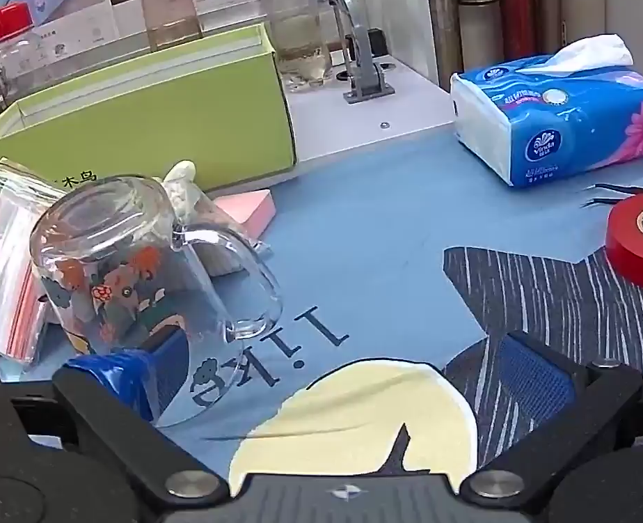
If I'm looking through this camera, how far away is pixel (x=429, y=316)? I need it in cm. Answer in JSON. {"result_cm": 26.0}
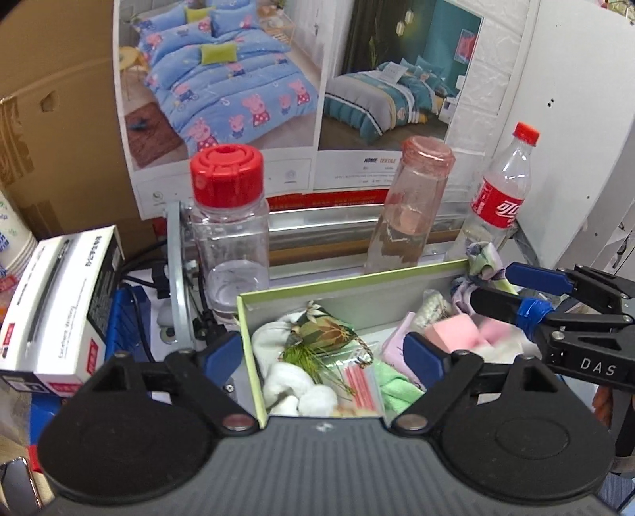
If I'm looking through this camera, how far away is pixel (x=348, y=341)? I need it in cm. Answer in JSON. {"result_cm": 23.9}
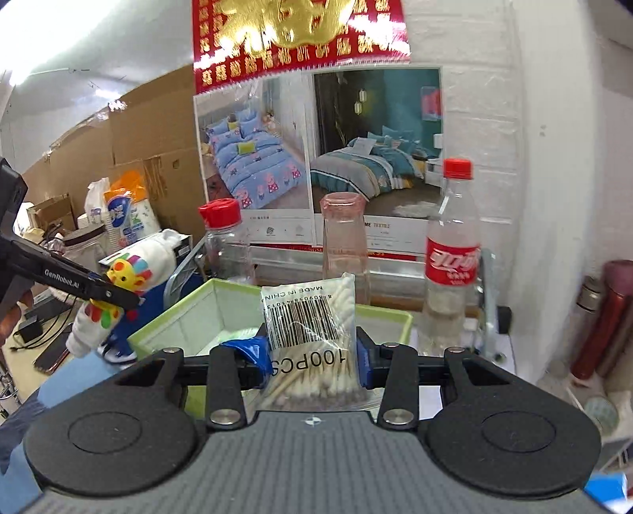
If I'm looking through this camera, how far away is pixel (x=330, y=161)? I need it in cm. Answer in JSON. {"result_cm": 42.5}
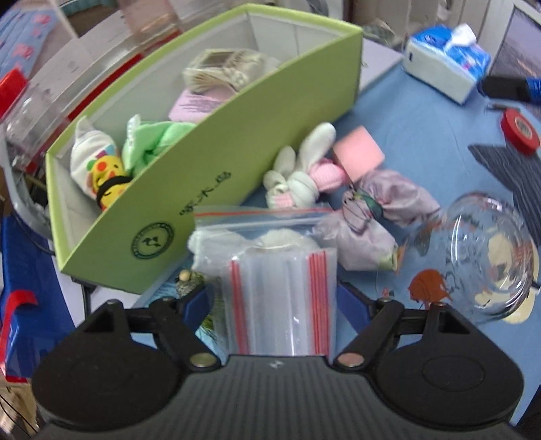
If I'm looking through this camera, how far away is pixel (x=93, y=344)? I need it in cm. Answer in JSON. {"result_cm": 5.4}
